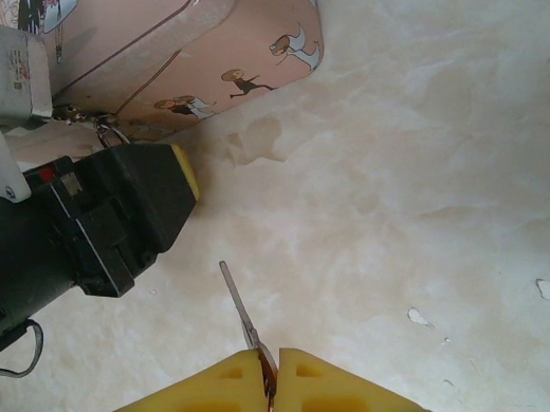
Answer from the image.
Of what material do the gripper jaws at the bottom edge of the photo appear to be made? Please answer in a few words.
Apparently plastic
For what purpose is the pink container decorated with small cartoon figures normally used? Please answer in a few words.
Storing or holding items
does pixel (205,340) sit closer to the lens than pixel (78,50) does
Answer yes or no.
no
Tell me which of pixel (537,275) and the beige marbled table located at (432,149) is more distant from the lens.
the beige marbled table located at (432,149)
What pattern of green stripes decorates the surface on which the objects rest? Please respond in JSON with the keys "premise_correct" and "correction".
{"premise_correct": false, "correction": "The surface has no green stripes; it has a beige and cream marbled pattern."}
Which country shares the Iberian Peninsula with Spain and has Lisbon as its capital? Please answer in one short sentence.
The country is Portugal.
